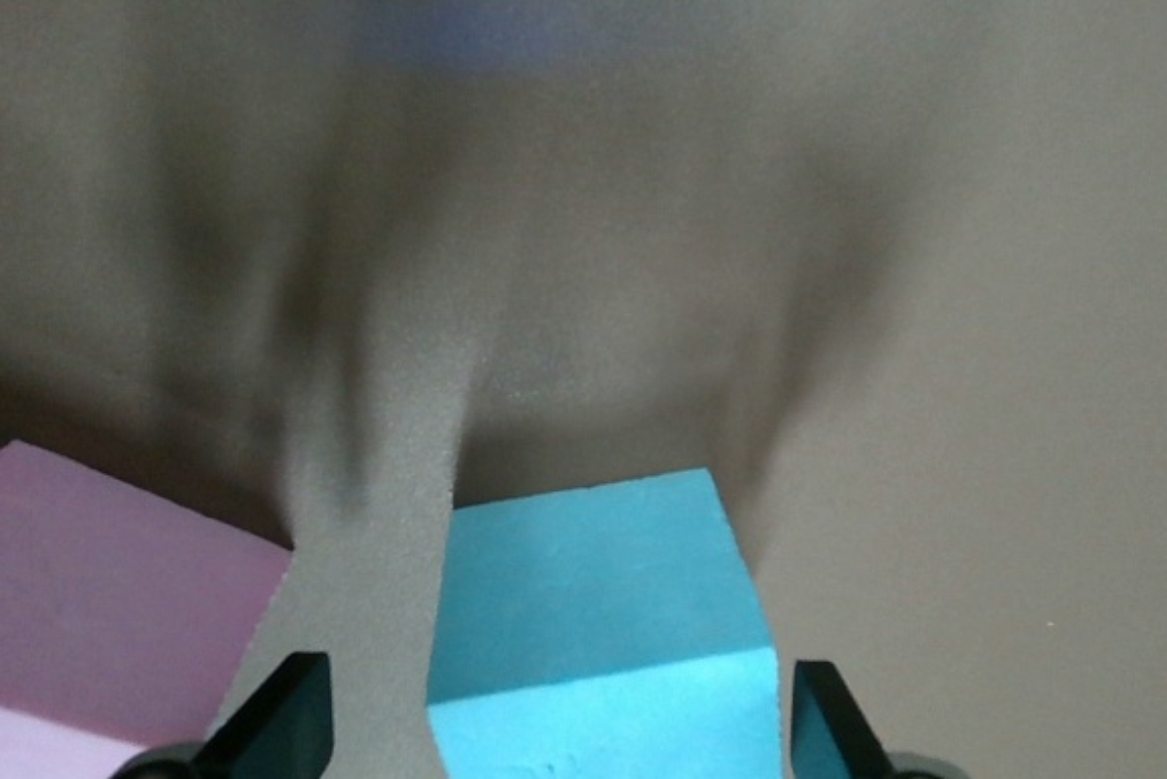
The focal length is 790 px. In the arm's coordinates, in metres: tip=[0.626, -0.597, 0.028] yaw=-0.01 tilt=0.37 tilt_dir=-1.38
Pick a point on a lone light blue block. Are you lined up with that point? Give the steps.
Lone light blue block: at (607, 688)
Going straight down, the gripper lands at: (563, 699)
Offset right in the picture ~ 0.008 m
Offset up in the picture ~ 0.026 m
Picture right, in the arm's axes = (cos(yaw), sin(yaw)) = (cos(-0.01), sin(-0.01)) = (1.000, -0.010)
Picture up, in the arm's axes = (-sin(yaw), cos(yaw)) = (0.010, 1.000)
Move = offset right * picture right + offset up * picture up = 0.008 * (1.000, -0.010) + 0.026 * (0.010, 1.000) = (0.008, 0.026) m
New position = tip + move = (0.626, -0.597) + (0.008, 0.026) = (0.634, -0.571) m
Distance to move = sqrt(0.008**2 + 0.026**2) = 0.027 m
Lined up (within 0.02 m)? 0.027 >= 0.02, so no
